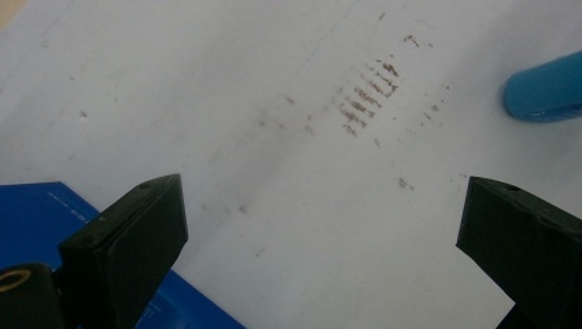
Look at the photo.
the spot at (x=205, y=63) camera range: 253 mm
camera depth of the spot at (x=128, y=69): 248 mm
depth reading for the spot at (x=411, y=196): 271 mm
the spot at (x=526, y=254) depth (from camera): 70 mm
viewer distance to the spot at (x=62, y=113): 245 mm
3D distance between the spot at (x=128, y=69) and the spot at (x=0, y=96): 103 mm
